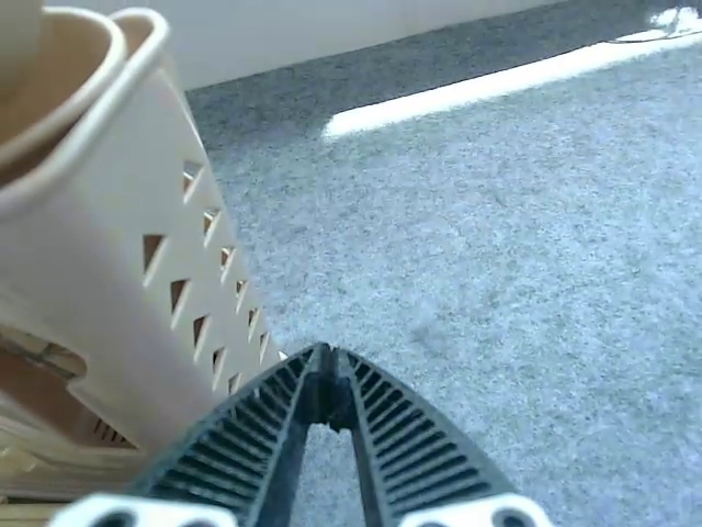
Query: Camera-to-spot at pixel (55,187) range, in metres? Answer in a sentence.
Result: The camera is 0.080 m from the spot at pixel (55,187).
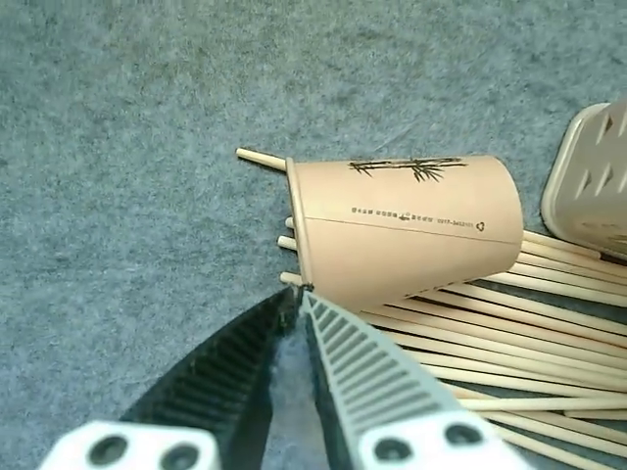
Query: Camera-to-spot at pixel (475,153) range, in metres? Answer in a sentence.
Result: The camera is 0.226 m from the spot at pixel (475,153).
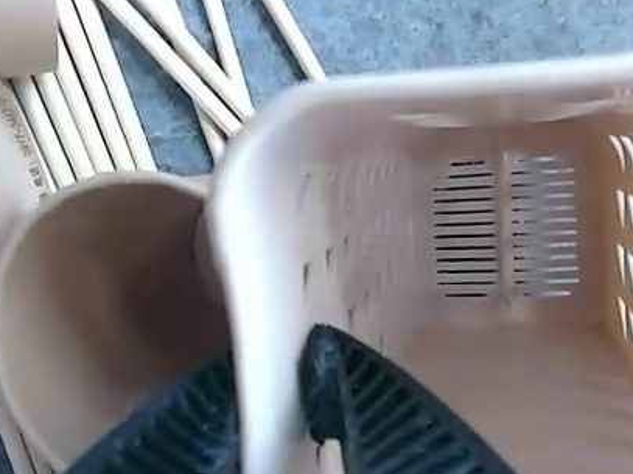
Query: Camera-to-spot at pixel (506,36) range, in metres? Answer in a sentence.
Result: The camera is 0.239 m from the spot at pixel (506,36).
